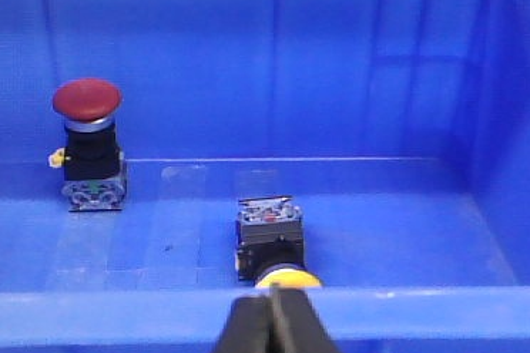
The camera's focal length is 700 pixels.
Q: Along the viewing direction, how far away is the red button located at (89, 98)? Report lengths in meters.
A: 0.374 m
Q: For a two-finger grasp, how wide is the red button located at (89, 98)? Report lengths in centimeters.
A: 3.5 cm
